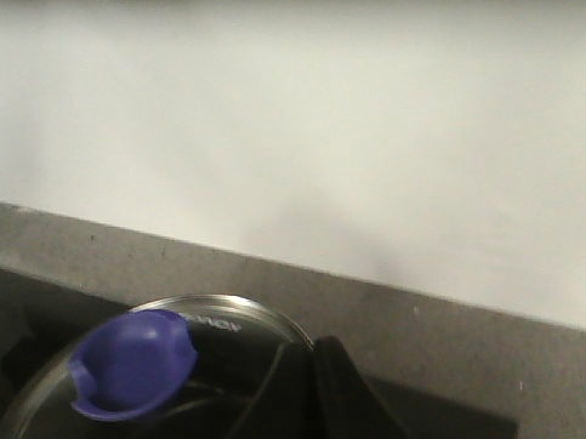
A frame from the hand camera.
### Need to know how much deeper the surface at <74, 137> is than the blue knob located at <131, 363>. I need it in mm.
by 311 mm

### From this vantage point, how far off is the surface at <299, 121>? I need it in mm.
Close to 484 mm.

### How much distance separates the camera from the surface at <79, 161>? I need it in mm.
It's about 616 mm away.

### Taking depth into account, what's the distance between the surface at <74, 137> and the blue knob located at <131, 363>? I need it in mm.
I get 371 mm.

